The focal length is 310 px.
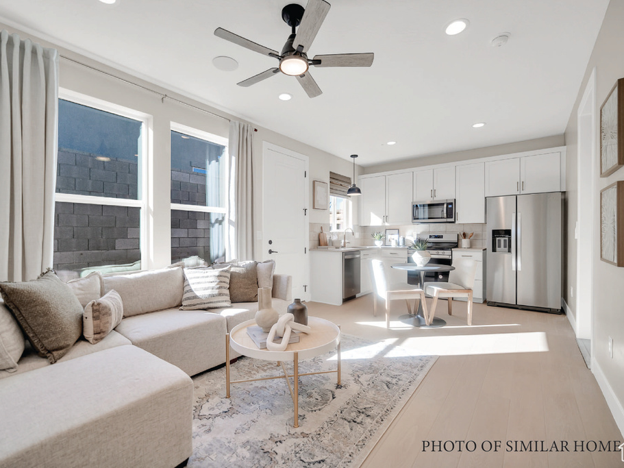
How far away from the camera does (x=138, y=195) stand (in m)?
2.96

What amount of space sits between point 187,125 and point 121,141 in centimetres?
70

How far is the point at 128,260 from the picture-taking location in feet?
9.39

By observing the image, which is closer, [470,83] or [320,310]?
[470,83]

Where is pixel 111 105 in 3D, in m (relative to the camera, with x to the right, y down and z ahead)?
(-1.82, -1.17, 2.69)

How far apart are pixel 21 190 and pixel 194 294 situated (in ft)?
4.86

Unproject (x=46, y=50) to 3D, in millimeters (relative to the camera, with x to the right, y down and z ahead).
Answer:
(-1996, -1380, 2211)

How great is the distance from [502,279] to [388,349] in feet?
9.14

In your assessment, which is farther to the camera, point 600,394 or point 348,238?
point 348,238

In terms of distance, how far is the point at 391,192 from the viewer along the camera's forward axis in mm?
6030

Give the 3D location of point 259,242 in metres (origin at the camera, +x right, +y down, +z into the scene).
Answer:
(-0.71, 0.12, 4.09)

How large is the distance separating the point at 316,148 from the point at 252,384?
159 inches

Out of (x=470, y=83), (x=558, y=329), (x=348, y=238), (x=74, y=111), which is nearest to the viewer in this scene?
(x=74, y=111)

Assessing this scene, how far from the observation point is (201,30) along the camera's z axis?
2213 millimetres

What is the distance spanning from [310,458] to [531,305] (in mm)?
4309

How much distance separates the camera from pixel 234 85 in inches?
121

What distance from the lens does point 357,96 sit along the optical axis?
3.32 m

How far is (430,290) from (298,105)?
2758 mm

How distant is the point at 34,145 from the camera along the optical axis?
2161 mm

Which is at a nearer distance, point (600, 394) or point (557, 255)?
point (600, 394)

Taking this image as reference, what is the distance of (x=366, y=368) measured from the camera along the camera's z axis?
2530 mm

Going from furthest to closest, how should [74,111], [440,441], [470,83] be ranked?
[470,83] → [74,111] → [440,441]

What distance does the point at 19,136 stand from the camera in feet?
6.77
